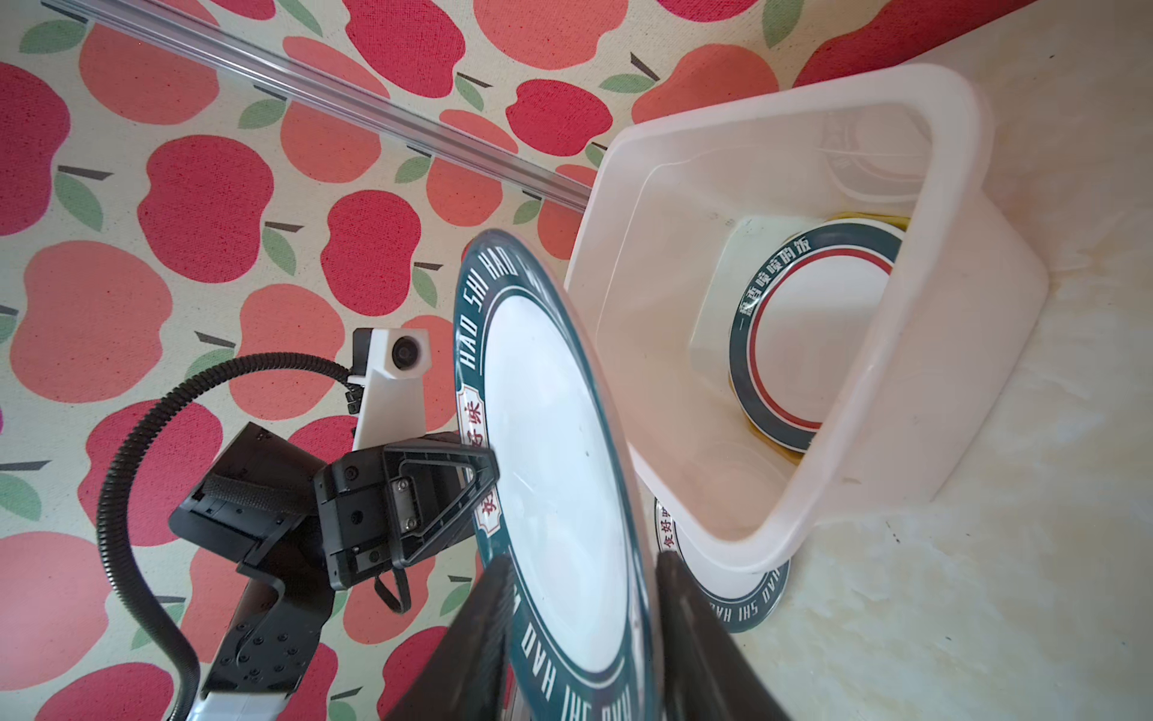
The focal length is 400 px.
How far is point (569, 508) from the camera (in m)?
0.144
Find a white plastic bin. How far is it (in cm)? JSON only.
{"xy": [878, 141], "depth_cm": 20.6}
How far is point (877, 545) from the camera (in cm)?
29.7
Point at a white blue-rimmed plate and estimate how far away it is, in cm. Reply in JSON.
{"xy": [811, 298], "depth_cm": 35.1}
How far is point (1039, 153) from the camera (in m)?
0.257
